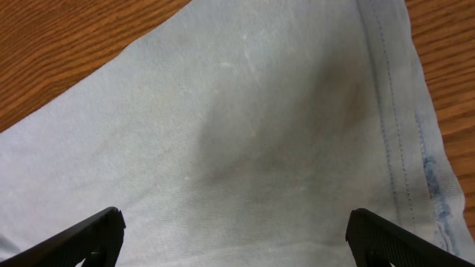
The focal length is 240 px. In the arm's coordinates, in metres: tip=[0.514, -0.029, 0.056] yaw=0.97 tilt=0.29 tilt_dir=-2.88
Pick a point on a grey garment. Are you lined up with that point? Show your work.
Grey garment: at (249, 128)
Where the gripper would land: (256, 166)
Offset right in the image ≈ -0.004 m
Offset up in the image ≈ 0.024 m
Image right, in the arm's axes = (cos(yaw), sin(yaw)) = (cos(0.97), sin(0.97)) = (0.565, 0.825)
Image up, in the arm's axes = (-sin(yaw), cos(yaw)) = (-0.825, 0.565)
Move = offset right × image right + offset up × image up = -0.004 × (0.565, 0.825) + 0.024 × (-0.825, 0.565) = (-0.022, 0.010) m
Target = tip + move = (0.514, -0.029) + (-0.022, 0.010) = (0.492, -0.019) m
Distance to move = √((-0.022)² + 0.010²) = 0.024 m
Lined up (within 0.02 m)? 0.024 ≥ 0.02, so no
